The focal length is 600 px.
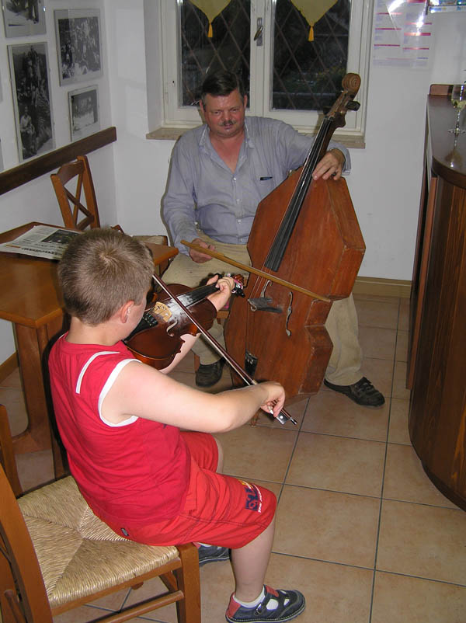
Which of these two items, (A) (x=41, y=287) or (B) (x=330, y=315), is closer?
(A) (x=41, y=287)

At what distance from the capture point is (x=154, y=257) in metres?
2.21

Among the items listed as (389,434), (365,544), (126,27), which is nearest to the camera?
(365,544)

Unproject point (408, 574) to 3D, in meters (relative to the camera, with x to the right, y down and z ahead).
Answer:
(0.51, 0.76, 1.75)

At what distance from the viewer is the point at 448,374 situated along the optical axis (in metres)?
1.84

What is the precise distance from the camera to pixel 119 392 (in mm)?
1089

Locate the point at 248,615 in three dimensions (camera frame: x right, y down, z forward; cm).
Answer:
(4, 79, 158)

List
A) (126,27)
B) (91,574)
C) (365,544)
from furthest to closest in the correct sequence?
(126,27), (365,544), (91,574)

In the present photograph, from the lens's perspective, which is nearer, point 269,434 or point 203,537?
point 203,537

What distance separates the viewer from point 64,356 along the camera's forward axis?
117cm

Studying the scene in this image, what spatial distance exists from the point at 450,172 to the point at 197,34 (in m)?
2.32

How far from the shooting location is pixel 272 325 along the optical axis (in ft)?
6.68

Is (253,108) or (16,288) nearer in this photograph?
(16,288)

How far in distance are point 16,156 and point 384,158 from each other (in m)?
1.94

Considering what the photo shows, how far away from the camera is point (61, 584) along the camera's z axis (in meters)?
1.21

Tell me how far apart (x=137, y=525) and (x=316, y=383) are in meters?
0.87

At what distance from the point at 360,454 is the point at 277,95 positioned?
224 centimetres

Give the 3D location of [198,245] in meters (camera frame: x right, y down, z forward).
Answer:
(-0.13, -0.24, 2.23)

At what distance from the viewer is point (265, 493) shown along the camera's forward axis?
1.42 metres

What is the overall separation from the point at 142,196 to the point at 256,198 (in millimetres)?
1334

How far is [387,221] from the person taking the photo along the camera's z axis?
349 centimetres

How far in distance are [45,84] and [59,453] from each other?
5.71 feet

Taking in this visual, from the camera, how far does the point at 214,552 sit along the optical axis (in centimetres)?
182
